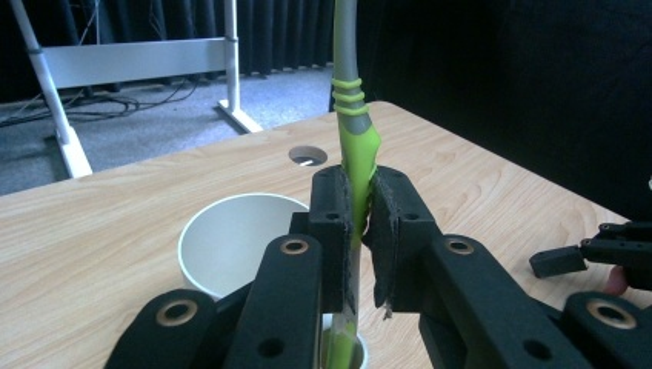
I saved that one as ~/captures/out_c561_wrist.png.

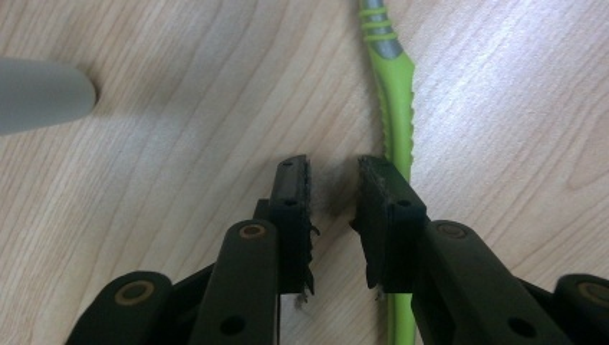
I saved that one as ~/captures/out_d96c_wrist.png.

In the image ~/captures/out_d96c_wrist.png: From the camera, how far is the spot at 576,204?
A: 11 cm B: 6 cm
A
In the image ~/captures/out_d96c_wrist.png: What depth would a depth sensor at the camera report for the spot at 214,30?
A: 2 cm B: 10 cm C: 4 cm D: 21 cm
B
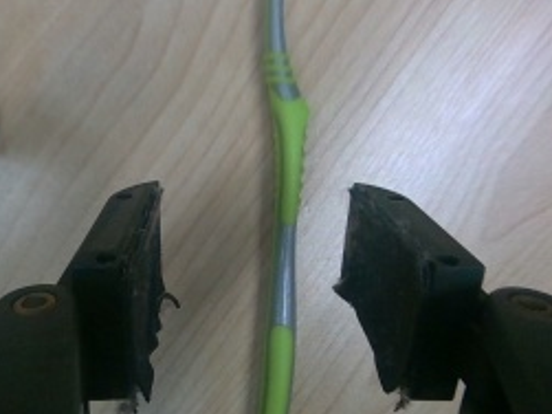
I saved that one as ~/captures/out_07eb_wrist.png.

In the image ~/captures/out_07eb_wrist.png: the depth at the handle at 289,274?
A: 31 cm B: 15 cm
B
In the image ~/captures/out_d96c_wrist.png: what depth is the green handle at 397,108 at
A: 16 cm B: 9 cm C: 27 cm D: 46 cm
B
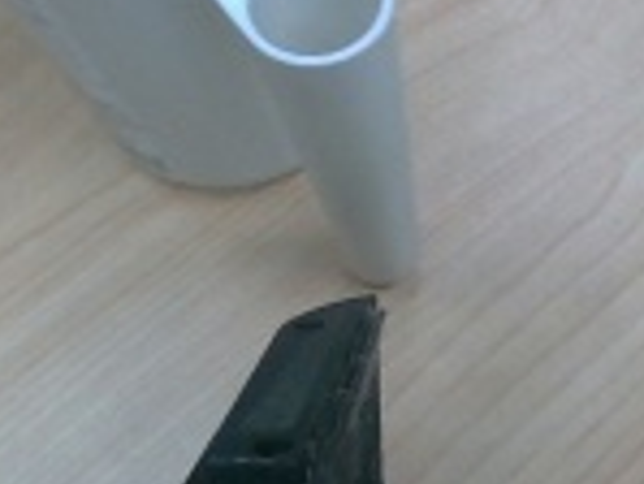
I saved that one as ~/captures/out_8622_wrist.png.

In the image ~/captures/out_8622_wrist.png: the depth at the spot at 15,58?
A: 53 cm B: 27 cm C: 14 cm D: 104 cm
B
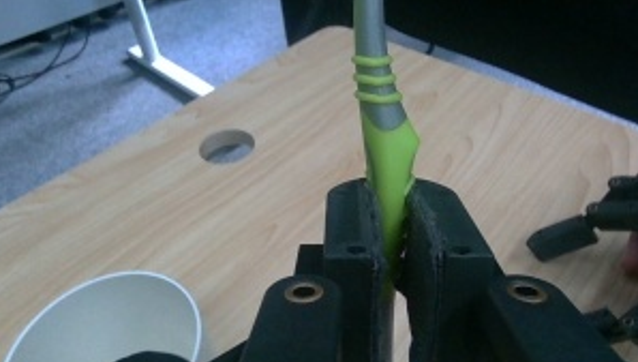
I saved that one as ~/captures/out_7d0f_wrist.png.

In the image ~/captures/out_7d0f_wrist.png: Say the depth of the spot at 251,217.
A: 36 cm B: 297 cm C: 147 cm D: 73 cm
A
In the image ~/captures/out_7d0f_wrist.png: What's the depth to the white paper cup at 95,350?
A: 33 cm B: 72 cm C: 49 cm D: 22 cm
D
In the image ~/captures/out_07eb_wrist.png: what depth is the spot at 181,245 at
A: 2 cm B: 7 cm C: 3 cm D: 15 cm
D
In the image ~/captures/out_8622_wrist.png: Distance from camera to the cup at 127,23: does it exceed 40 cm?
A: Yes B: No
B
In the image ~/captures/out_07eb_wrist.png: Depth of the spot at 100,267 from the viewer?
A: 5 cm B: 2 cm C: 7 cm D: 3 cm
C
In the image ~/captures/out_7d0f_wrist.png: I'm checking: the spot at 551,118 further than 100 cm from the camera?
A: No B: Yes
A
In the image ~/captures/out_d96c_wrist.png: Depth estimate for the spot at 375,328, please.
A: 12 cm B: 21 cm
A
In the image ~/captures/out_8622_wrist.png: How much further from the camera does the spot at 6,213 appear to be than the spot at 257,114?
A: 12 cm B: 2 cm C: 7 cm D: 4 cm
D
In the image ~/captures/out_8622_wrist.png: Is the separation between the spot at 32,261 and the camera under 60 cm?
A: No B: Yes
B
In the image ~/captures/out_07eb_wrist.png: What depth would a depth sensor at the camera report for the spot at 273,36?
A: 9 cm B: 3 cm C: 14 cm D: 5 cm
C
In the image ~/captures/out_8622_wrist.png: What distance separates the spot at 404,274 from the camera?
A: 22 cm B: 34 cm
A
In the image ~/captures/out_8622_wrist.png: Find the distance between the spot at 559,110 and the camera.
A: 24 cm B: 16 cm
A
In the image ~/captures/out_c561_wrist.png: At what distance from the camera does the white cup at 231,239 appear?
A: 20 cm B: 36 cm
A
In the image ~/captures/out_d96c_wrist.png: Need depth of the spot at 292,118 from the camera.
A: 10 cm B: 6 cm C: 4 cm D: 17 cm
A
